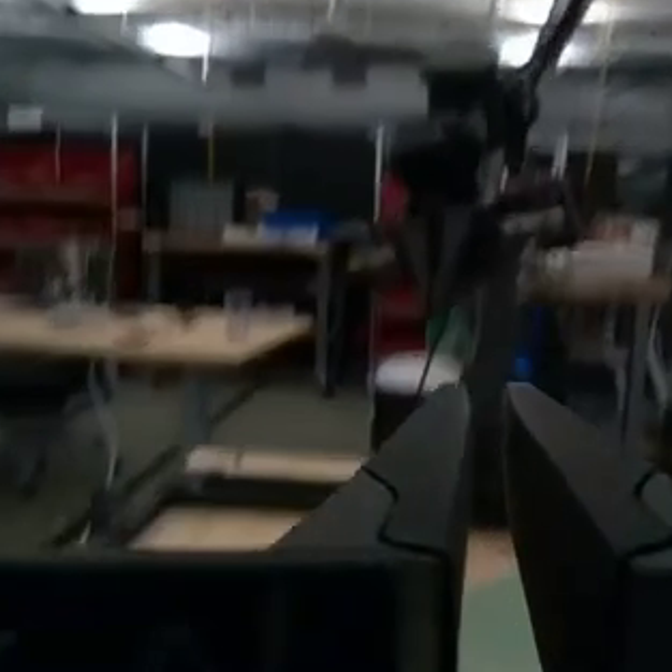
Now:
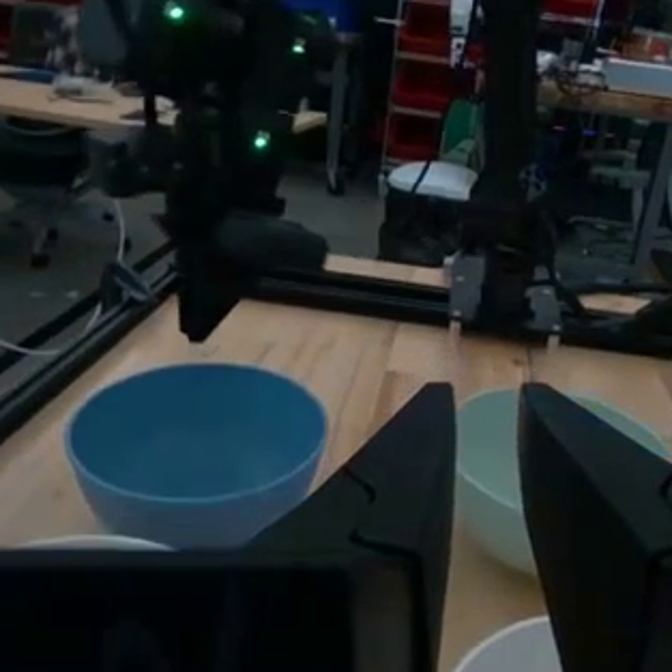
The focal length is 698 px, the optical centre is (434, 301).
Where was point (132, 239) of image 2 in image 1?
[122, 460]
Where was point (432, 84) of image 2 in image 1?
[412, 284]
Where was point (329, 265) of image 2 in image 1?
[322, 464]
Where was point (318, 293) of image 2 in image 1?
[303, 498]
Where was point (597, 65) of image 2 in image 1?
[564, 255]
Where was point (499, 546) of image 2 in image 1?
out of view
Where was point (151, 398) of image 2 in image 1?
hidden
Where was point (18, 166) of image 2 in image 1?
[11, 396]
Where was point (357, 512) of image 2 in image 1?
on the gripper
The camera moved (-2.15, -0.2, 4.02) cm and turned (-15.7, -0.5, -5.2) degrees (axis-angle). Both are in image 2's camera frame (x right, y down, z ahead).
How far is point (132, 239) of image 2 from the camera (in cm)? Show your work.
In image 1: (122, 460)
Lens distortion: small
Corrected for the turn = (122, 460) rotated by (15.7, 0.5, 5.2) degrees = (131, 238)
Shift in x = 131 - 132 = -1 px, too small to triangulate
Depth by eye ~ 352.8 cm
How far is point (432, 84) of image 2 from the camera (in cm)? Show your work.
In image 1: (412, 284)
Lens distortion: small
Corrected for the turn = (412, 284) rotated by (15.7, 0.5, 5.2) degrees = (428, 85)
Shift in x = 428 - 432 = -4 px, too small to triangulate
Depth by eye ~ 464.9 cm
